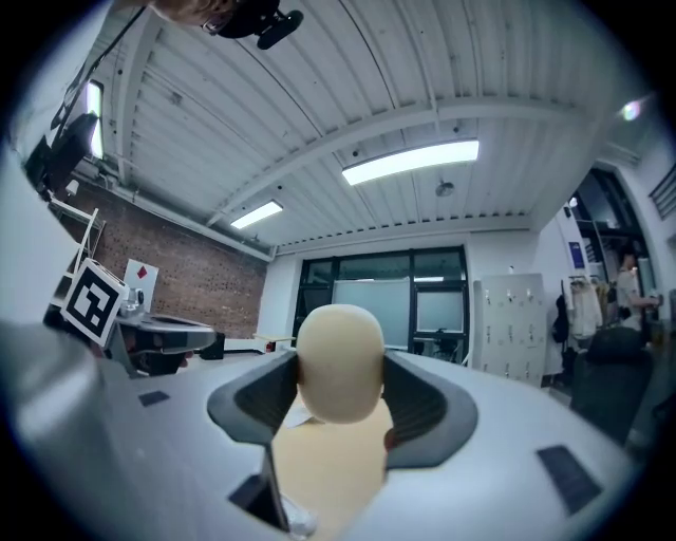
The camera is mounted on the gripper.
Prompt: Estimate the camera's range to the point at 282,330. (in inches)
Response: 132 inches

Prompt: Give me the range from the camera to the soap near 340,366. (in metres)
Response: 0.08 metres

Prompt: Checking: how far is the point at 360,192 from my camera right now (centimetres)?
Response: 200 centimetres

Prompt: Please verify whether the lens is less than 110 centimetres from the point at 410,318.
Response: No

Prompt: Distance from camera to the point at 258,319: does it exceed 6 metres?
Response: No

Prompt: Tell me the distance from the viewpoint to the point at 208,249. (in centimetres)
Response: 283 centimetres

